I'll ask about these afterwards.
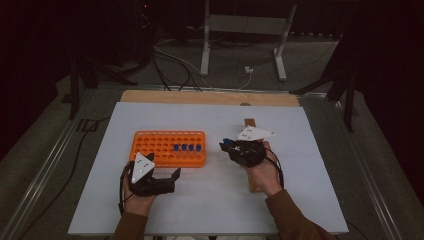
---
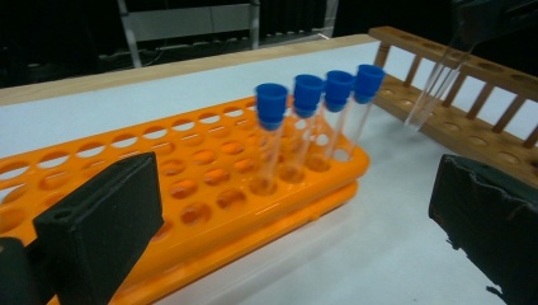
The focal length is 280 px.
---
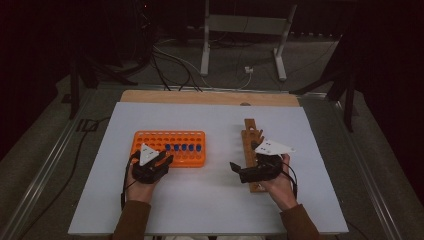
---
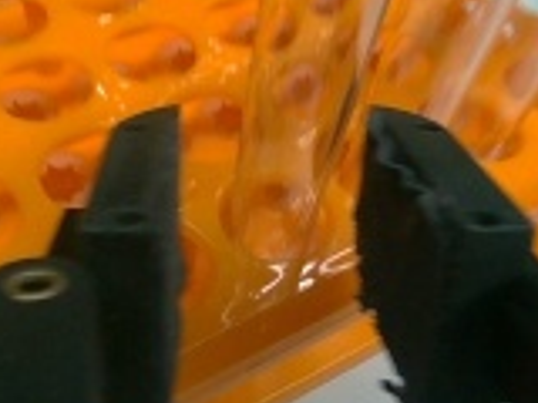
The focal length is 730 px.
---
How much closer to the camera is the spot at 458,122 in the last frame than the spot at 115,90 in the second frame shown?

8.7 in

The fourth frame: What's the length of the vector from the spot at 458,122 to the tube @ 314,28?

2.6 in

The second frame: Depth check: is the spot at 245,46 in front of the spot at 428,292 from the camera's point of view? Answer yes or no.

no

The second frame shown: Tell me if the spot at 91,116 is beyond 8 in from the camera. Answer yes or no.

yes

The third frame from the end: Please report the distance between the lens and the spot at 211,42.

85.8 in

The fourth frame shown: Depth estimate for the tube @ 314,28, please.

2.9 in

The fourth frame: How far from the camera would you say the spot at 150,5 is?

5.9 in

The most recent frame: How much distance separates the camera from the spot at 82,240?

2.9 in

